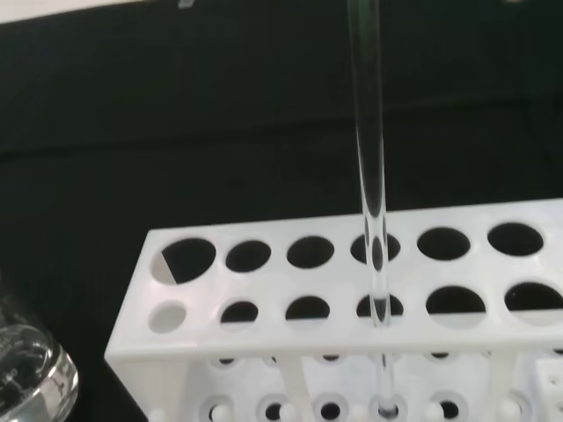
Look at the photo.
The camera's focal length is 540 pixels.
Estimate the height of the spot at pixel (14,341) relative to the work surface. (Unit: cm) 6.0 centimetres.
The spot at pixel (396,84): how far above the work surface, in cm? 0.0 centimetres.
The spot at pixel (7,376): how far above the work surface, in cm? 5.0 centimetres.
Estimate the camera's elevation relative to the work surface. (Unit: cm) 26.2 centimetres.
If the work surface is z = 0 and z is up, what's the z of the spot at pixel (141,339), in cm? 8.7 centimetres.
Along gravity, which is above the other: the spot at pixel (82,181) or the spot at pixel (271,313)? The spot at pixel (271,313).
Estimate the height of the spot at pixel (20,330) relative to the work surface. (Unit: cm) 5.9 centimetres.
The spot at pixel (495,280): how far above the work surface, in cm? 8.7 centimetres.
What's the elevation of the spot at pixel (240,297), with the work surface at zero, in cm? 8.6 centimetres.
